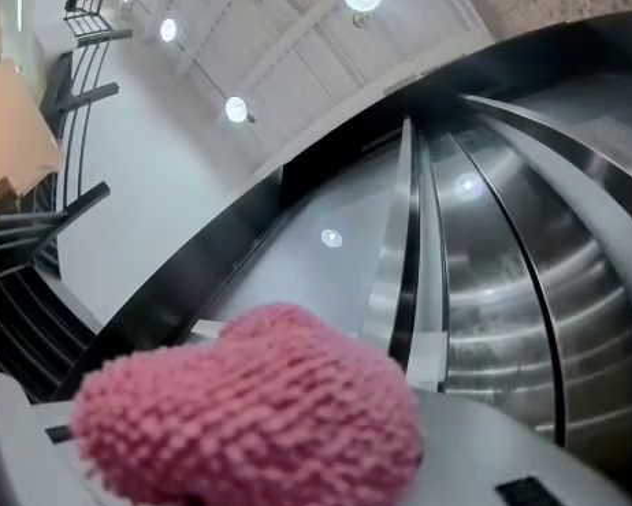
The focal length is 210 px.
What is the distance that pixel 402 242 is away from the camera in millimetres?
171

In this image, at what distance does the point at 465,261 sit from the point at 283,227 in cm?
71.5

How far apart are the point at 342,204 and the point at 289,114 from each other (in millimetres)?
4078

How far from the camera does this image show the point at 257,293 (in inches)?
19.87

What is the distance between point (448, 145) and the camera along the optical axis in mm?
479

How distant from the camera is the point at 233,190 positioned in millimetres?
4072

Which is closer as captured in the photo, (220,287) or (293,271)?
(293,271)

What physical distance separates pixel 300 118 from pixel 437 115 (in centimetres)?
367.6

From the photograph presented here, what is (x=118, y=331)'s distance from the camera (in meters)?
0.483

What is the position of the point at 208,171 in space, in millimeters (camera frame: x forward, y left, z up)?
(3731, 2150, 1678)

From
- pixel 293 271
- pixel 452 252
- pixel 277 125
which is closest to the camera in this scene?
pixel 452 252

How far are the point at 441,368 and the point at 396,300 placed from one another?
0.081 m

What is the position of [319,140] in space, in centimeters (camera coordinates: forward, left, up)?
(106.9, -2.6, 62.4)

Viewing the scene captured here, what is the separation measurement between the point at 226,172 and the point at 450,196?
4.592m

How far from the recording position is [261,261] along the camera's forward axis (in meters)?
0.675

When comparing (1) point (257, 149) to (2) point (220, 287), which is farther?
(1) point (257, 149)

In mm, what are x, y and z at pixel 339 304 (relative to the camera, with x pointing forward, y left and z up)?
(302, -36, -76)

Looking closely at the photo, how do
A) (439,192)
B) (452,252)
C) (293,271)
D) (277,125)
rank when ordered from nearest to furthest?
(452,252) → (439,192) → (293,271) → (277,125)

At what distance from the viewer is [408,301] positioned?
0.138 meters

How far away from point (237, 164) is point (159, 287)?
14.465ft

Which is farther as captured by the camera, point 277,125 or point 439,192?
point 277,125

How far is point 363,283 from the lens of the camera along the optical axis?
1.014 ft

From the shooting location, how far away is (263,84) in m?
3.394
